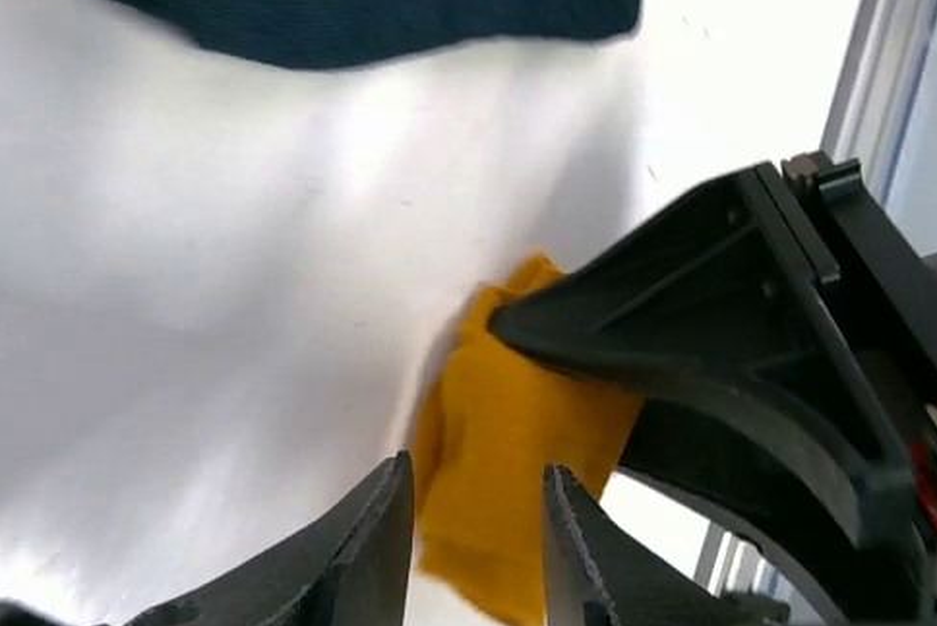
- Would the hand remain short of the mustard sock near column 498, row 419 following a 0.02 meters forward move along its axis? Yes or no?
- yes
